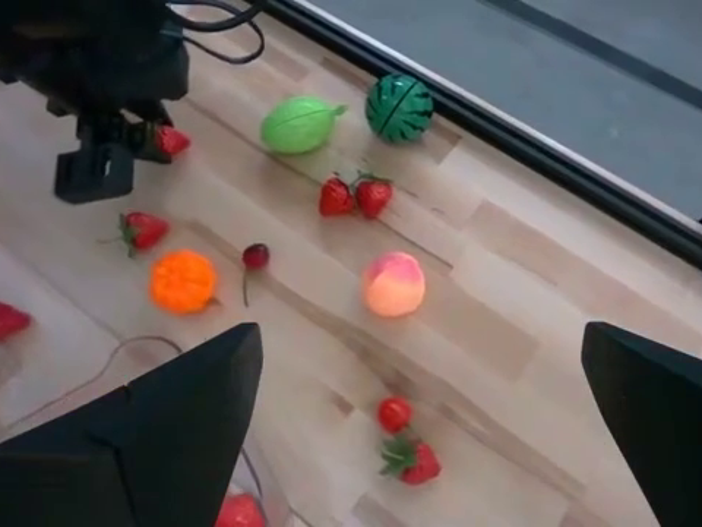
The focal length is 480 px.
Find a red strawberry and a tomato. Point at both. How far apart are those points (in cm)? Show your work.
Red strawberry: at (337, 202), depth ≈ 42.0 cm
Tomato: at (395, 412), depth ≈ 35.9 cm
Gap in the image plane ≈ 17.2 cm
Depth gap = 42.0 - 35.9 = 6.1 cm
Straight-line distance = √(gap in the image plane² + depth gap²) = √(17.2² + 6.1²) = 18.2 cm
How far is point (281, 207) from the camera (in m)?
0.444
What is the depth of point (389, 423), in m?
0.358
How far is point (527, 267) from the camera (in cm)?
42.2
